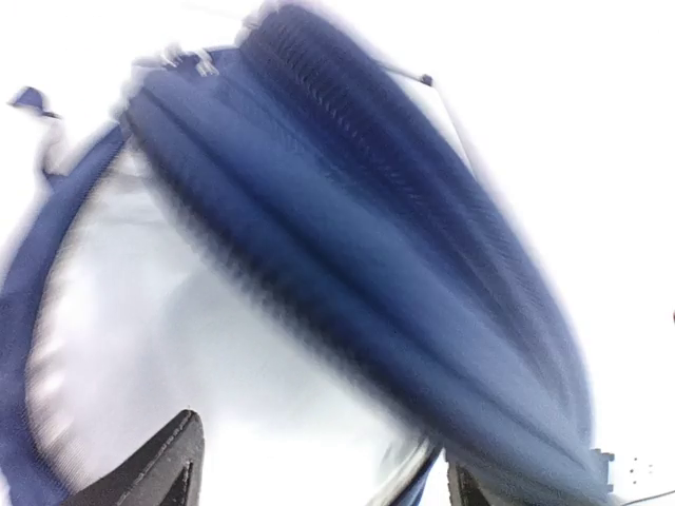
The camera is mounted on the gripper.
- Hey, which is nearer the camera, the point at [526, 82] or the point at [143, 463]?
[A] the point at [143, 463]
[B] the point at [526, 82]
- A
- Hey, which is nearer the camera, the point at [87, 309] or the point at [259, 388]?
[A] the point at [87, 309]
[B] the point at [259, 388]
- A
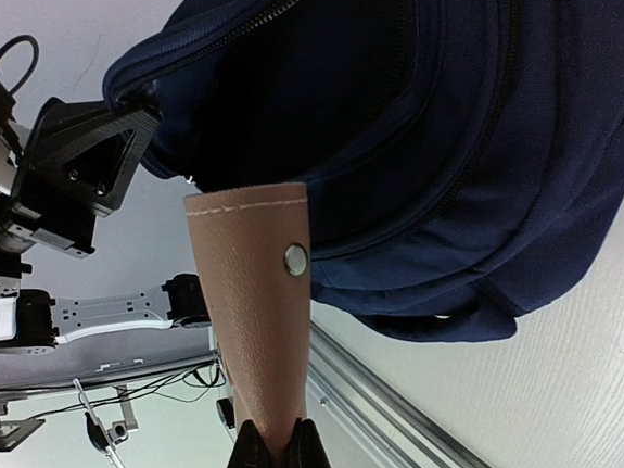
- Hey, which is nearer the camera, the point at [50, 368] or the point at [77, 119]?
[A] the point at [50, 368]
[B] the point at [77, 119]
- B
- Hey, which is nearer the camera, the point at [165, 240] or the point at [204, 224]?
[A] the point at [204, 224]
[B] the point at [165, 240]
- A
